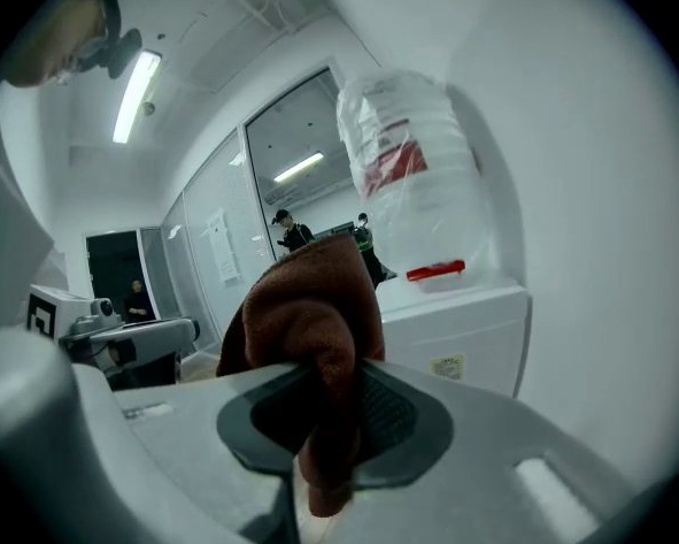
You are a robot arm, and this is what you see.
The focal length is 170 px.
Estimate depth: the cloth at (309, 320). 9.2 centimetres
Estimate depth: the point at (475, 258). 26.3 centimetres
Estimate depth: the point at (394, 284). 43.2 centimetres
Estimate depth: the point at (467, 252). 26.0 centimetres
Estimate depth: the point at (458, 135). 22.4 centimetres
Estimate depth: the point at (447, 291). 28.9 centimetres
